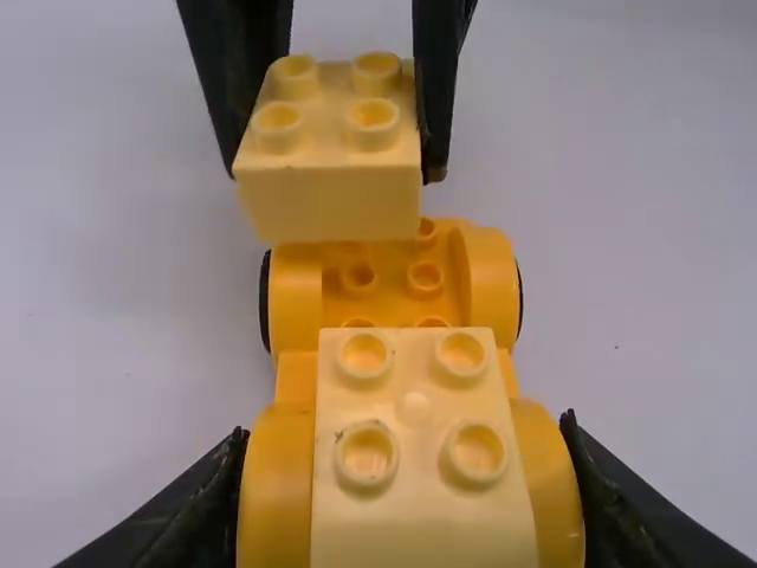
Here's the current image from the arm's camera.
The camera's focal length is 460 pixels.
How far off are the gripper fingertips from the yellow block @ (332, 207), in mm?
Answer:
51 mm
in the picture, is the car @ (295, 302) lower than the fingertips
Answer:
No
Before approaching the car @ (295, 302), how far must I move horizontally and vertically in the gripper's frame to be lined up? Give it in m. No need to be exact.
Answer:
Left: 0.02 m, then up: 0.03 m
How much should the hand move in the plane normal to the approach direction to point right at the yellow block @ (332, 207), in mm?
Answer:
Left: 11 mm, then up: 48 mm
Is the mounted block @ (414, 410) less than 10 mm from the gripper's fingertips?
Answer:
No
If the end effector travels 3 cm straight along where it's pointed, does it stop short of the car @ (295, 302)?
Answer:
No
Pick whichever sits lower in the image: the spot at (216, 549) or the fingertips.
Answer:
The spot at (216, 549)
